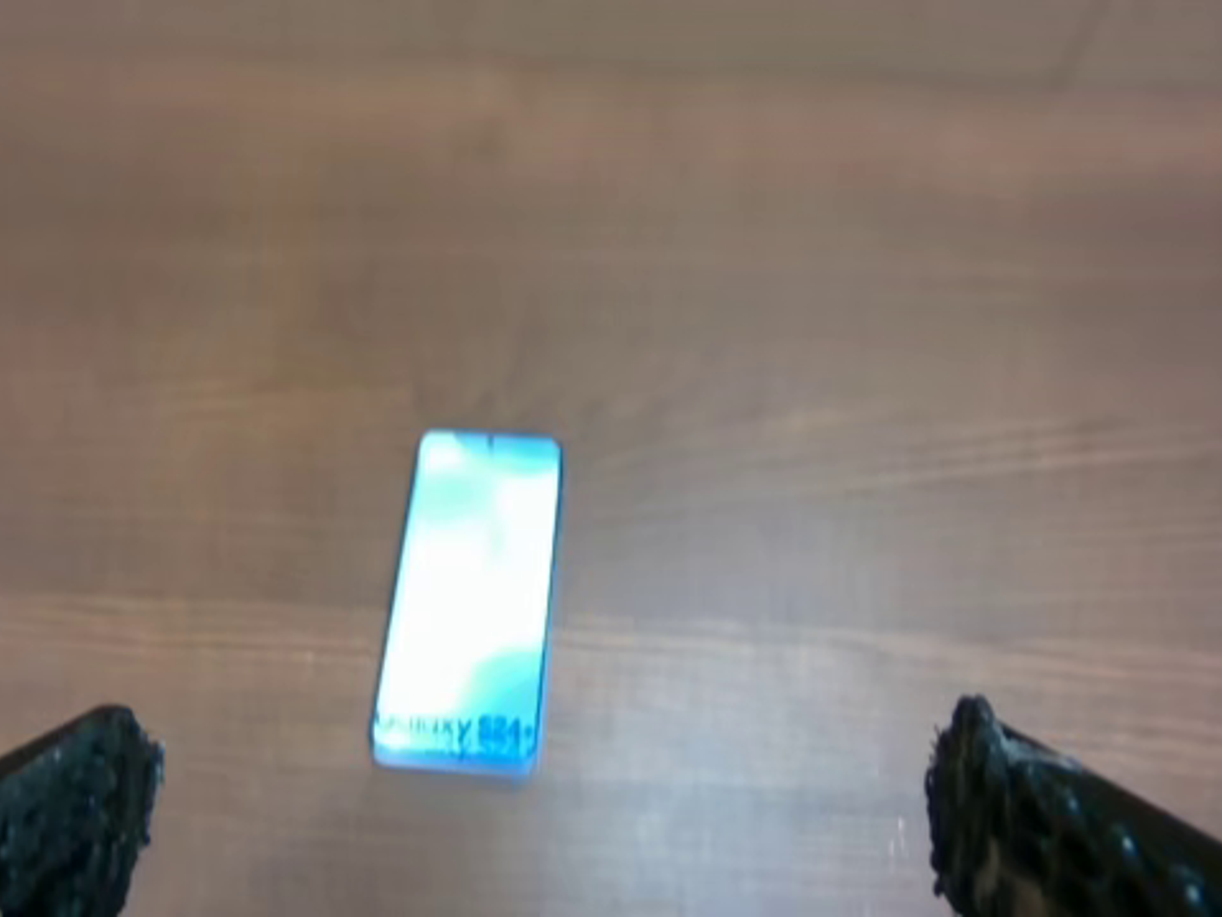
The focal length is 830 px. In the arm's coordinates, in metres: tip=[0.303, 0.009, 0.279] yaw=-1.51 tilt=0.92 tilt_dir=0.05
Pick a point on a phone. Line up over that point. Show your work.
Phone: at (464, 653)
Spot straight below the gripper: (537, 842)
Gap right in the image ~ -0.034 m
Gap up in the image ~ 0.078 m
Image right, in the arm's axes = (cos(yaw), sin(yaw)) = (cos(-1.51), sin(-1.51)) = (0.061, -0.998)
Image up, in the arm's axes = (-sin(yaw), cos(yaw)) = (0.998, 0.061)
Move = gap right * image right + gap up * image up = -0.034 * (0.061, -0.998) + 0.078 * (0.998, 0.061) = (0.076, 0.039) m
Goal = tip + move = (0.303, 0.009) + (0.076, 0.039) = (0.379, 0.048) m
Length of the move = sqrt(0.076**2 + 0.039**2) = 0.085 m
Lined up already (within 0.02 m)? 0.085 >= 0.02, so no
